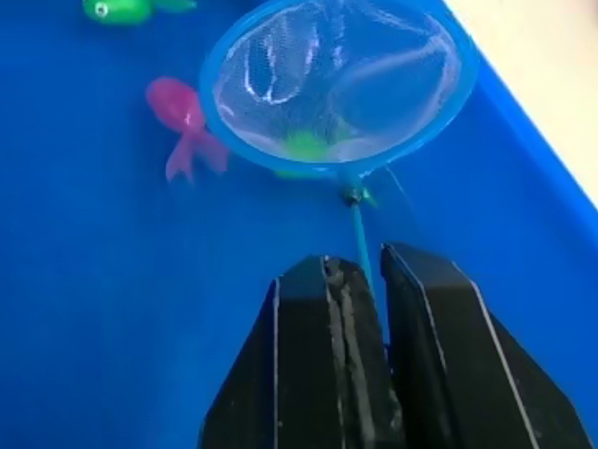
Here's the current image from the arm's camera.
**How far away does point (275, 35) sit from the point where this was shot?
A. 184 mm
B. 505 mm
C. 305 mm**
A

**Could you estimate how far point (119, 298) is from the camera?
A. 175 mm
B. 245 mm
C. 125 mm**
A

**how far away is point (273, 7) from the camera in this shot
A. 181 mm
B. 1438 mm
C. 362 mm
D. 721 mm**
A

